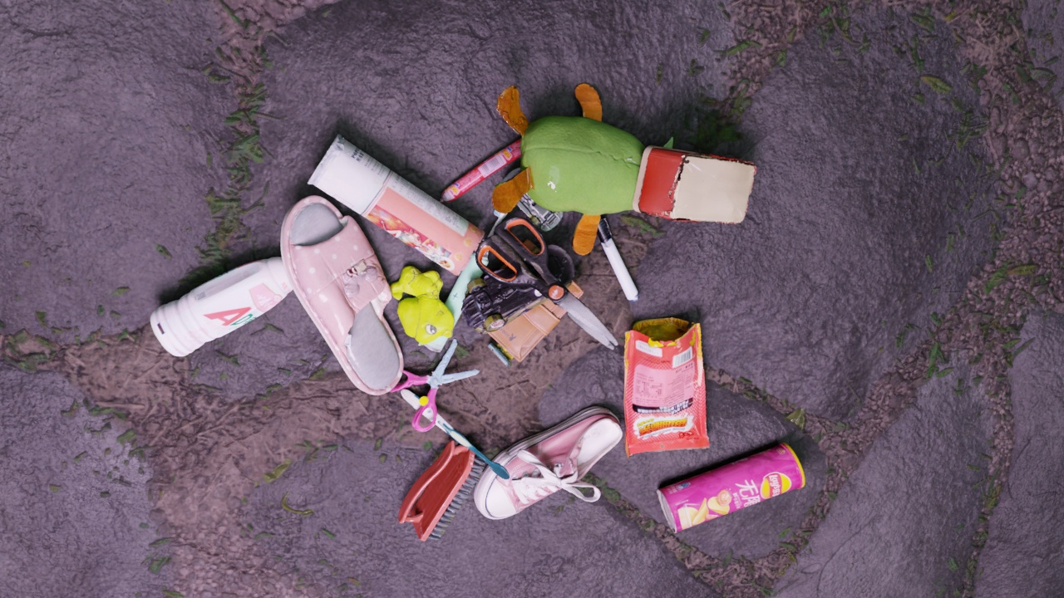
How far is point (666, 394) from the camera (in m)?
1.06
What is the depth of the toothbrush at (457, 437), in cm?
105.0
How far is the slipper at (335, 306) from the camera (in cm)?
95.6
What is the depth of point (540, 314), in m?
1.00
